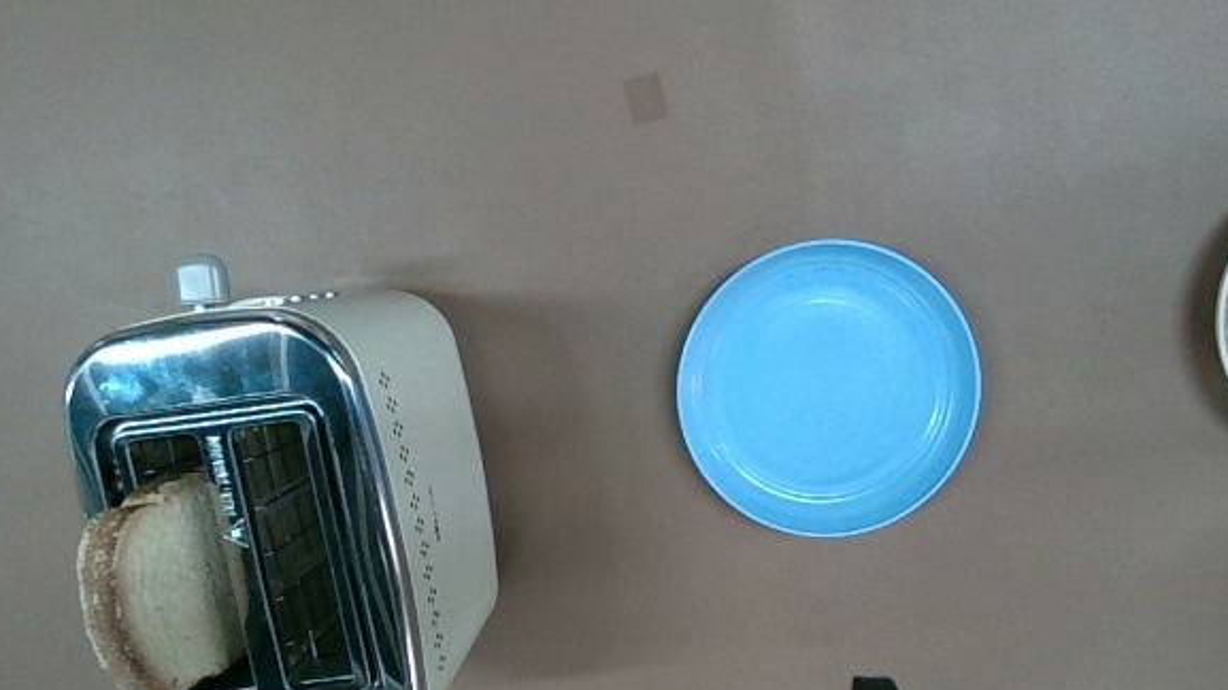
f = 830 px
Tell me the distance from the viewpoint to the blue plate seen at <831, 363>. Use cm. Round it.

55

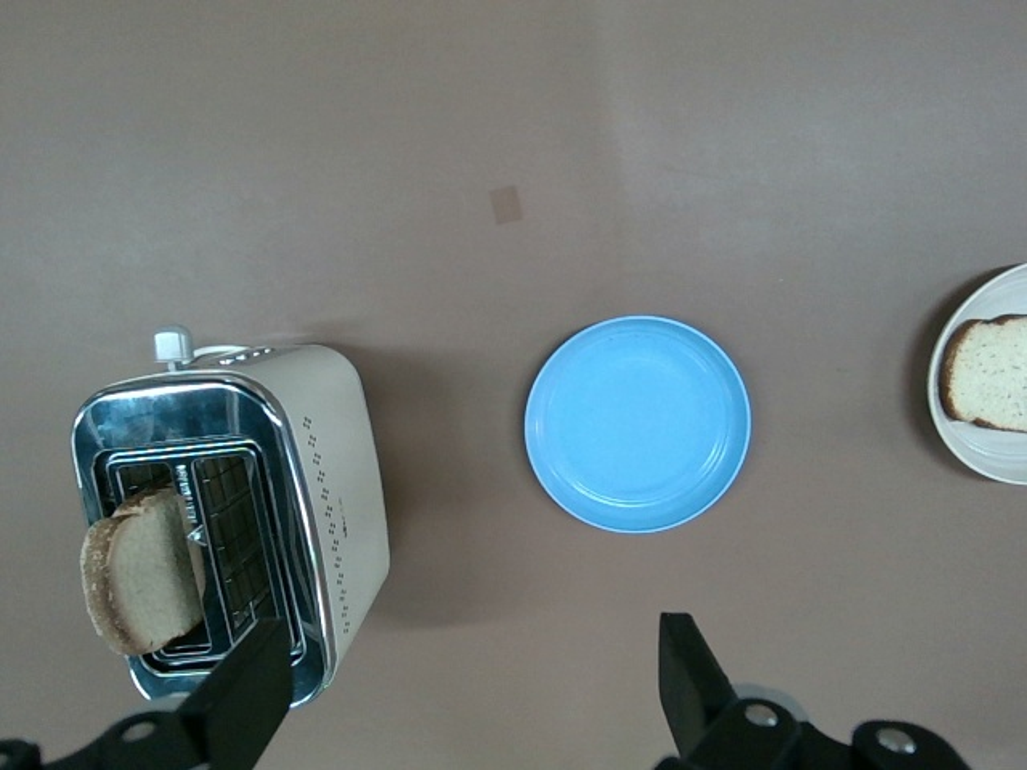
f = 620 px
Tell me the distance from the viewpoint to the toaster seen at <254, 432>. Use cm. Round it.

40

